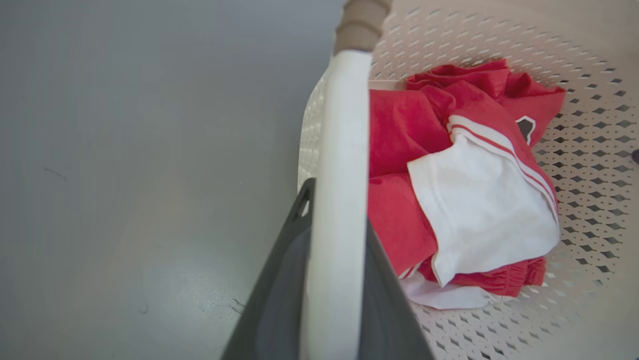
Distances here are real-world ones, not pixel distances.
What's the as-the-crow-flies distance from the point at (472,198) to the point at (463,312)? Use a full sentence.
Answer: The segment joining the point at (472,198) and the point at (463,312) has a length of 9.2 centimetres.
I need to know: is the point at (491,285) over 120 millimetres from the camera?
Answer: yes
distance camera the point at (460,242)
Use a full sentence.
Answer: The point at (460,242) lies at roughly 16.4 centimetres from the camera.
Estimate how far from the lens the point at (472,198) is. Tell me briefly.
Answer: The depth of the point at (472,198) is 15.7 centimetres.
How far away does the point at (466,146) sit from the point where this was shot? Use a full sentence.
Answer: From where the picture was taken, the point at (466,146) is about 14.8 centimetres away.
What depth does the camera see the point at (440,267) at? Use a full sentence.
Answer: Measured from the camera, the point at (440,267) is 16.7 centimetres away.
